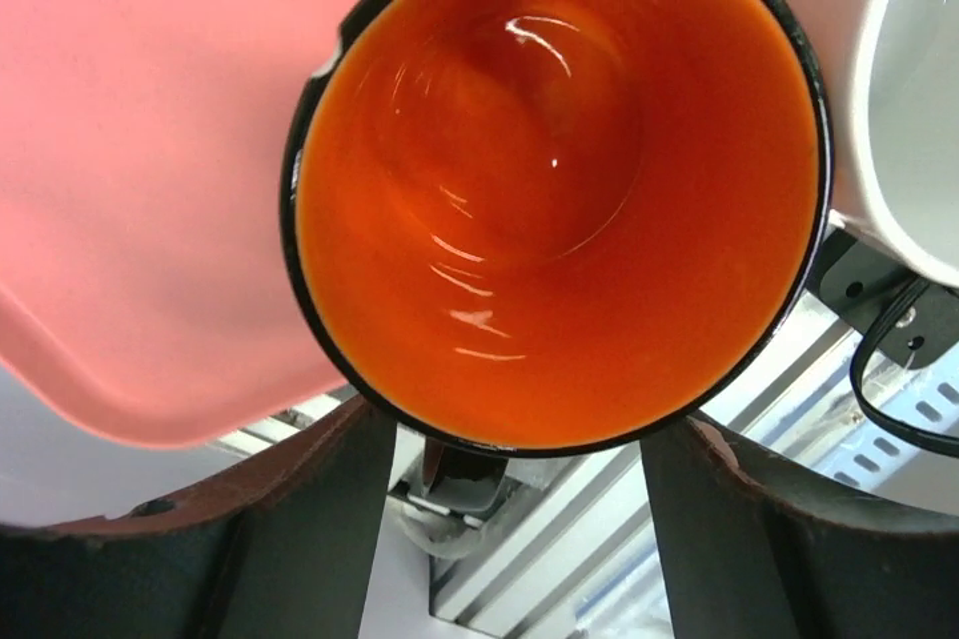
| the orange mug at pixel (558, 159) forward offset from the fingertips along the gripper's pointing direction | 4.5 centimetres |
| the orange mug sideways distance from gripper | Right 1.1 centimetres |
| viewer distance to the pink tray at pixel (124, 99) | 14.9 centimetres |
